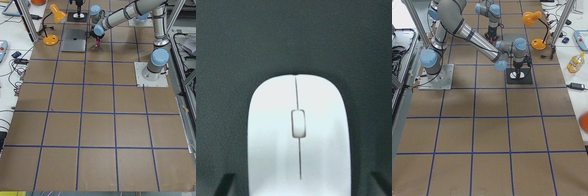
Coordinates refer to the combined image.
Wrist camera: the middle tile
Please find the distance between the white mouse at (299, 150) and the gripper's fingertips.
0.029 meters
